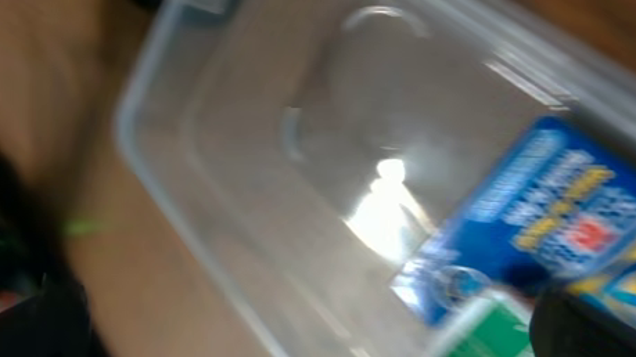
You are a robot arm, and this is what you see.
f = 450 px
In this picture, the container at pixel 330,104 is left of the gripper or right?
right
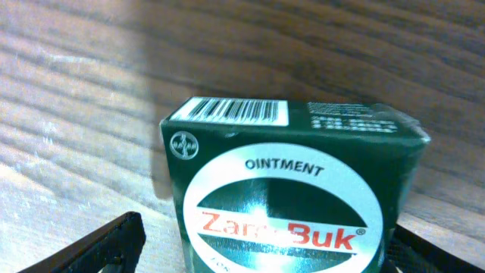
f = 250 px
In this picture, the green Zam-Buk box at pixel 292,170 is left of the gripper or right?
right
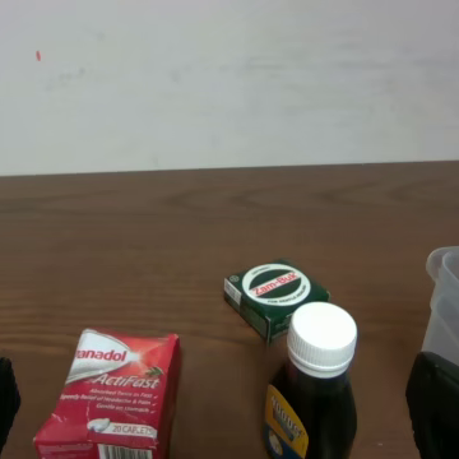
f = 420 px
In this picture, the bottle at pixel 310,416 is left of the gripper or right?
right
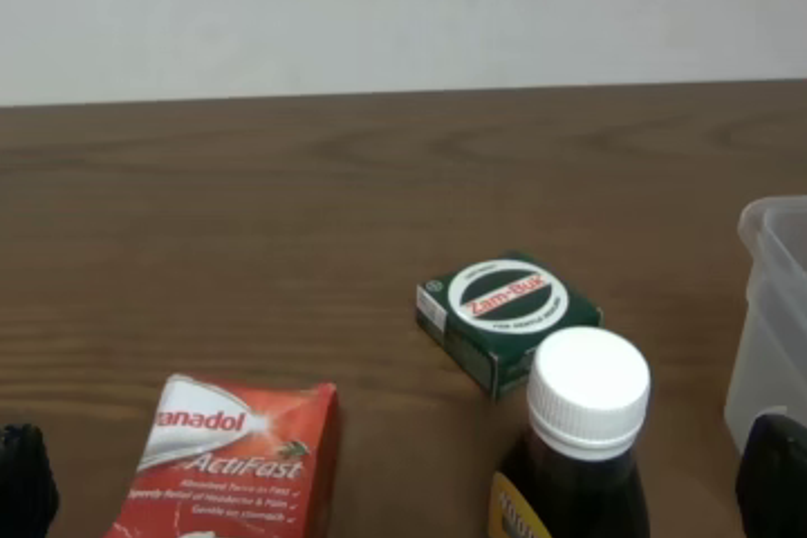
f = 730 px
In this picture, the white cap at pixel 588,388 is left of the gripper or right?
right
